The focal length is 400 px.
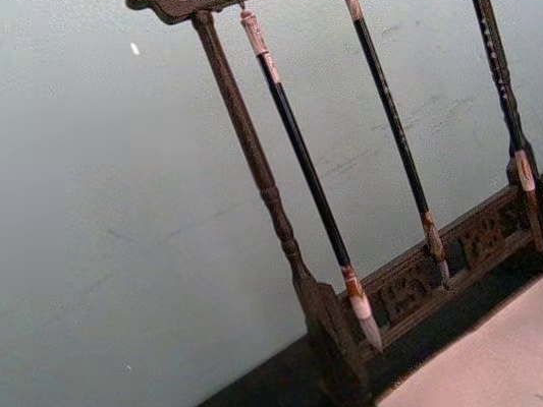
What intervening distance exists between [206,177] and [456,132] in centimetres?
32.4

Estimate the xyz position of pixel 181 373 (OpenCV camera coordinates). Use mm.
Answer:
(-94, 179, 415)

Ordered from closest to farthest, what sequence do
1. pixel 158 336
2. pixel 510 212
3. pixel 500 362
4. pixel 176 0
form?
pixel 176 0 → pixel 500 362 → pixel 510 212 → pixel 158 336

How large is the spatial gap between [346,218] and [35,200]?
317 mm

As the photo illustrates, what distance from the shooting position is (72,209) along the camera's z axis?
353 mm

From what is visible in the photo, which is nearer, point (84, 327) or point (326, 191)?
point (84, 327)

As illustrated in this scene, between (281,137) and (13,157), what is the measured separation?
247mm

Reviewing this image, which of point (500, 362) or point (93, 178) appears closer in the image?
point (500, 362)

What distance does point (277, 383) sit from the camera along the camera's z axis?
0.38 metres

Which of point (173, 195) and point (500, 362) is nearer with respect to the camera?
point (500, 362)

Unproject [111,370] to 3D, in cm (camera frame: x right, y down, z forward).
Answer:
(-15.8, 16.5, 38.8)

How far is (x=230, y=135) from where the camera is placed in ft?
1.31

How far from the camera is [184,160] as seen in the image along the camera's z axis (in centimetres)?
38.5

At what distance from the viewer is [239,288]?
1.397ft

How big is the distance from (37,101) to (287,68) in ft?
0.76

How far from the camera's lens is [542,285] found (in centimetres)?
33.9

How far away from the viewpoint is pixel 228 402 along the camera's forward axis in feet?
1.22

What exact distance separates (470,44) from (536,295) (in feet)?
1.04

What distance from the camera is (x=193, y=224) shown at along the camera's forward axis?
0.40 meters

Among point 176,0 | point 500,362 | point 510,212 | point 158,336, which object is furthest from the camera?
point 158,336

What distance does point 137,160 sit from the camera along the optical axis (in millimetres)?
368

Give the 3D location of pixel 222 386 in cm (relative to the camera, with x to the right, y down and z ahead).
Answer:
(-5.3, 20.0, 43.4)

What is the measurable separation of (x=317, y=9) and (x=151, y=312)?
35.0cm
